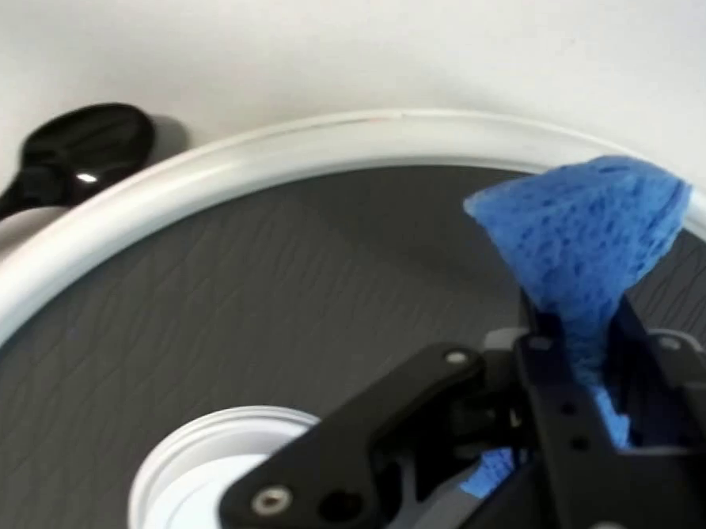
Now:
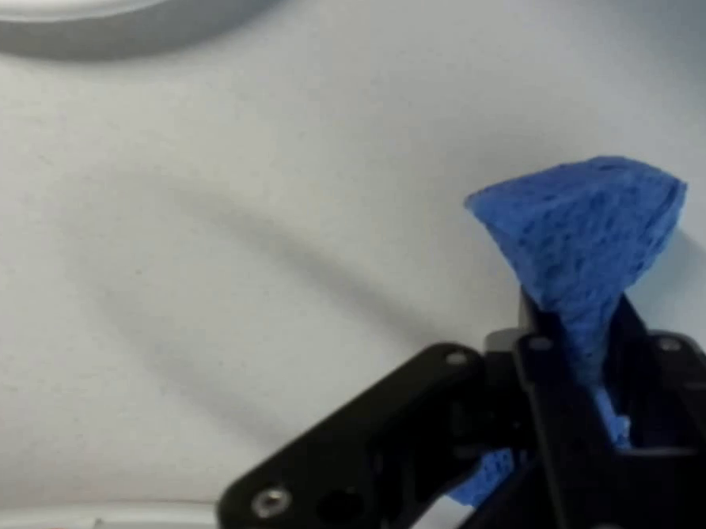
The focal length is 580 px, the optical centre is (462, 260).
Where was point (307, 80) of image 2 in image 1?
out of view
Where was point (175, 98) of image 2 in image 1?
out of view
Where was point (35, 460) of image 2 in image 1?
[342, 89]
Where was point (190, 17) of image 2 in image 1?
out of view
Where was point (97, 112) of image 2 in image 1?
out of view
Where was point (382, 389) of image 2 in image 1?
on the gripper
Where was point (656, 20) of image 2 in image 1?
out of view
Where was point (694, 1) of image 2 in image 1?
out of view
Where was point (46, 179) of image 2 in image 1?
out of view
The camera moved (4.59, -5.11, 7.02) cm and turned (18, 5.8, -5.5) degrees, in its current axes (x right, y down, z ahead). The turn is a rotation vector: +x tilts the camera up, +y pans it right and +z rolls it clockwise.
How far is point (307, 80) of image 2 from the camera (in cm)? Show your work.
Match in image 1: out of view, so can't triangulate
Depth: about 16.3 cm
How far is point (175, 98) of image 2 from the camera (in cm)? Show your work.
Match in image 1: out of view, so can't triangulate
Depth: about 15.4 cm
